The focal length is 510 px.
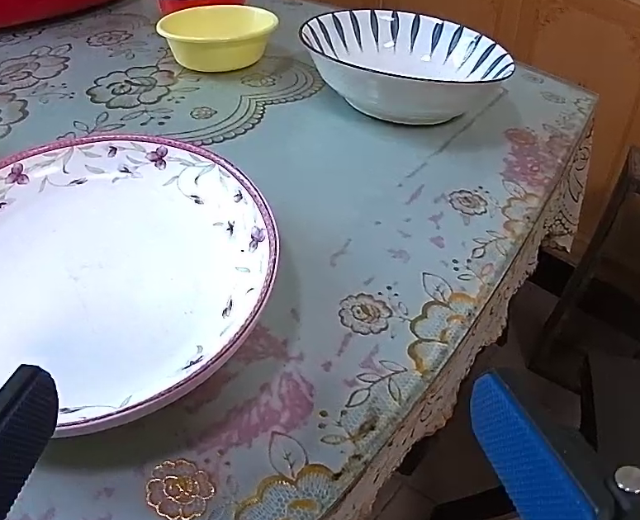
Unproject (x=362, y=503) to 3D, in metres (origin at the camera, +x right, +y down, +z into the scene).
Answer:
(0.022, 0.113, 0.216)

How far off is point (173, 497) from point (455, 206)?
0.790 feet

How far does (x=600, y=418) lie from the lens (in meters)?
0.570

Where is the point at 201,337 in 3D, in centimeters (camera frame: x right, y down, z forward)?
(-5.2, 3.5, 21.9)

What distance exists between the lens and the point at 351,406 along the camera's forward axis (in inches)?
8.40

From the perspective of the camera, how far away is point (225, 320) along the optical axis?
22.3 cm

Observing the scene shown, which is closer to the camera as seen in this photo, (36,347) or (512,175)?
(36,347)

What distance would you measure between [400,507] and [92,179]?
88.0 centimetres

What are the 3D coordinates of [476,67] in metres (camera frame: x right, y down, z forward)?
(0.146, -0.171, 0.422)

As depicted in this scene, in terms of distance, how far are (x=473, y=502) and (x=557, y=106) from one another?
0.673 metres

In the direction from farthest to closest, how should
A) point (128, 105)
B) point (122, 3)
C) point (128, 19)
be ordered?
point (122, 3) > point (128, 19) > point (128, 105)

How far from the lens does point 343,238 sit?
292 millimetres

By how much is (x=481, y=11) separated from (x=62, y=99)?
3.589 ft

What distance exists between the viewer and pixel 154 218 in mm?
279

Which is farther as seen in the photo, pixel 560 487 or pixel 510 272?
pixel 510 272

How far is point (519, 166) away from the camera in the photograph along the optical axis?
1.204 feet

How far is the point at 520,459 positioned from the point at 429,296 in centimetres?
17.4

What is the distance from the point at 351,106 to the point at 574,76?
949 millimetres

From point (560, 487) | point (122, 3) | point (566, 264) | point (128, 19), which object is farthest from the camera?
point (566, 264)

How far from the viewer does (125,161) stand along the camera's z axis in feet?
0.989

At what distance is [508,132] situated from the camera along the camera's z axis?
405 mm

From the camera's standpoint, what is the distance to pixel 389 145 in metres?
0.372

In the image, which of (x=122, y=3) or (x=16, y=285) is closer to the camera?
(x=16, y=285)
